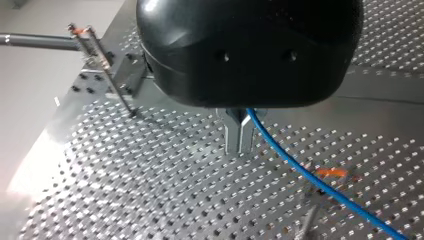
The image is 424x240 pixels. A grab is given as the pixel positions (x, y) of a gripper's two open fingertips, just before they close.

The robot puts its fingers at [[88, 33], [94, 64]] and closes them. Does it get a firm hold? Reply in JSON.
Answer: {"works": true}

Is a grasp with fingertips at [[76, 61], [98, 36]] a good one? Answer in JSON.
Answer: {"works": true}

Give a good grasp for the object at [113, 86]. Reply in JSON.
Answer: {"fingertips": [[63, 50], [118, 49]]}

